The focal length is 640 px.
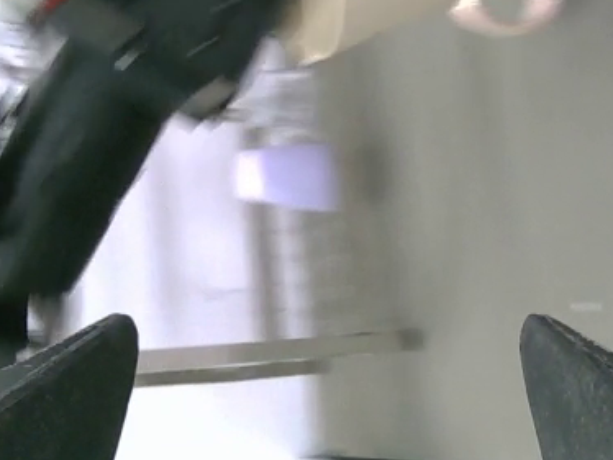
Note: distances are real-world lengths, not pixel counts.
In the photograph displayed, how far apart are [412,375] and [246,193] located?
27.0 centimetres

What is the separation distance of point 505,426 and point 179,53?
432 millimetres

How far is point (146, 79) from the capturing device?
0.922ft

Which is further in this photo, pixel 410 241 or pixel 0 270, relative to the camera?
pixel 410 241

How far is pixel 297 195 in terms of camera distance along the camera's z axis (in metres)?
0.693

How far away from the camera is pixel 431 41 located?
26.41 inches

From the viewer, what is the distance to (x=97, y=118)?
28.4cm

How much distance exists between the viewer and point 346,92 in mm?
750

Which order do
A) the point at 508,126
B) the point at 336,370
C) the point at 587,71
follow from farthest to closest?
the point at 336,370, the point at 508,126, the point at 587,71

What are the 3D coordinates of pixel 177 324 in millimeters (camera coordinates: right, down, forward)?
(-190, 141, 964)

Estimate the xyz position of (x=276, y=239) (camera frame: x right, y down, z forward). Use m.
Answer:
(-0.045, 0.015, 0.978)

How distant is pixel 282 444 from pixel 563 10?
72.5 centimetres

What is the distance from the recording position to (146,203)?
0.998 metres

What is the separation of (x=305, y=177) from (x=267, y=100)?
0.356 feet

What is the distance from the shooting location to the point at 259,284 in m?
1.026

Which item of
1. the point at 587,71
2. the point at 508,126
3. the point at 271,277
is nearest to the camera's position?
the point at 587,71

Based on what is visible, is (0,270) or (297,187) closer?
(0,270)

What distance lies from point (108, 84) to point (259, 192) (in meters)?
0.415

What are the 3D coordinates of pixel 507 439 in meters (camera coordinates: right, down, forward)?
(0.176, 0.184, 0.550)

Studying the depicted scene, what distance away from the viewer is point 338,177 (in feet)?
2.390

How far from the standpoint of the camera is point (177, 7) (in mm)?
289

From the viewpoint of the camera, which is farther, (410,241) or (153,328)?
(153,328)

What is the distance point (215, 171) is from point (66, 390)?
955mm
